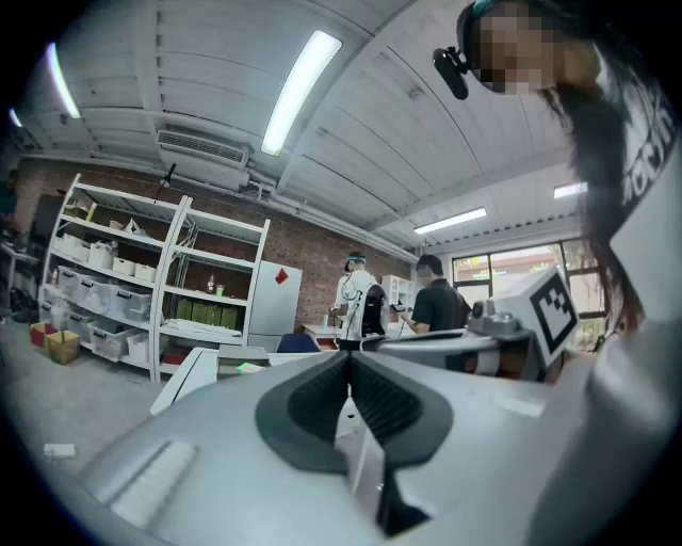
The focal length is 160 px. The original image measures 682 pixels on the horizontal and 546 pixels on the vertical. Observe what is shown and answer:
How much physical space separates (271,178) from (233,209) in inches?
29.85

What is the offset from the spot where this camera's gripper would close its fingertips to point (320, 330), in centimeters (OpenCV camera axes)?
(-35.6, 79.2, 218.3)

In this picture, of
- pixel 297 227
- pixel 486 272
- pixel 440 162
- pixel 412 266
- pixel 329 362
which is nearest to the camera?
pixel 329 362

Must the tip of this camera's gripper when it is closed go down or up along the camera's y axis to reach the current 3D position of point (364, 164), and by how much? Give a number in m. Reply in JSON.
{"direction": "up", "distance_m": 1.476}

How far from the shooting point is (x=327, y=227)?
2828 mm

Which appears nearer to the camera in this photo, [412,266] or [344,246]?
[344,246]

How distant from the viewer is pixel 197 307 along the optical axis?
4.773 ft

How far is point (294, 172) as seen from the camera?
2.076 m

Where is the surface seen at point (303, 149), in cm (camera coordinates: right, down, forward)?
(-45.9, -139.9, 153.5)

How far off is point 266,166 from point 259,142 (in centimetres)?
44.1

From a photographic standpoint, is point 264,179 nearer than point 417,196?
Yes

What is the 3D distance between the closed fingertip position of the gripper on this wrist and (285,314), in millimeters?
1923

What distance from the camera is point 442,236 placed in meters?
3.437

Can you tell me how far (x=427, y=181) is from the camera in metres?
1.973

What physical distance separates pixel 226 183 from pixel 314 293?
7.359 feet

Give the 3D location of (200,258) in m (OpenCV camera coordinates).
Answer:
(-1.773, -0.180, 1.610)

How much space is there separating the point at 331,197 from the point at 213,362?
106.60 inches

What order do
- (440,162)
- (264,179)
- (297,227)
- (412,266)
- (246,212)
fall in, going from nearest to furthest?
(440,162) → (264,179) → (246,212) → (297,227) → (412,266)

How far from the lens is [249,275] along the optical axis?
7.112ft

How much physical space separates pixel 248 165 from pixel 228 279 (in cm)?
165.7

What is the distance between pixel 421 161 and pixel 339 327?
2821mm

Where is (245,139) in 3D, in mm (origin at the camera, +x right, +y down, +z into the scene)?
(-1216, -1664, 1467)

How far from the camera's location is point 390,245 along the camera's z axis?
3387 mm

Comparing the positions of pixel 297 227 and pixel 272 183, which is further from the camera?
pixel 297 227

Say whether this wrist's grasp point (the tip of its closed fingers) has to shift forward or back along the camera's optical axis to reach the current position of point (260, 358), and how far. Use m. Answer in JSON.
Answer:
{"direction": "forward", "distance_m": 0.551}

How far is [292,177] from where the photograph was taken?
7.190 feet

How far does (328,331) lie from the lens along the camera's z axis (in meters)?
2.284
